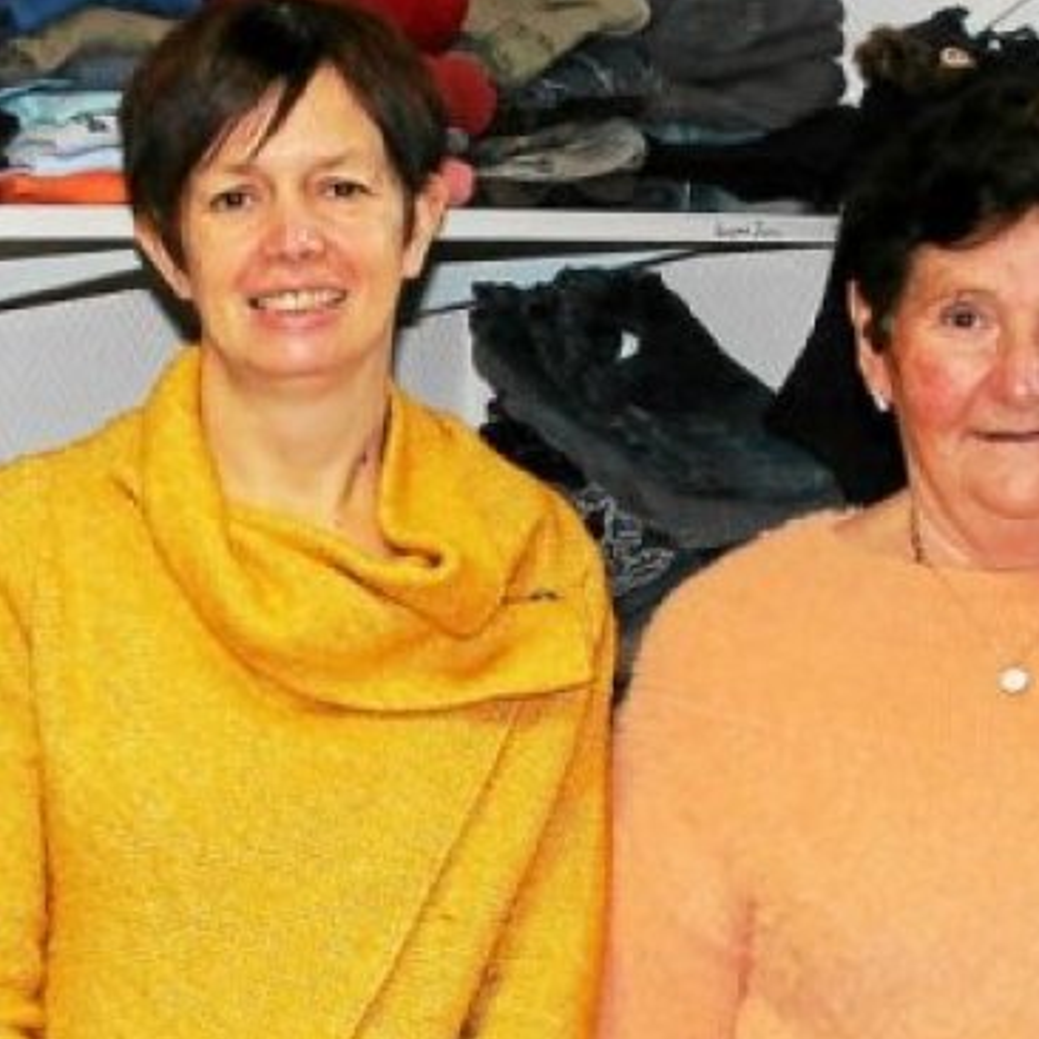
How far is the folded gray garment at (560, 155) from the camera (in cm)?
281.6
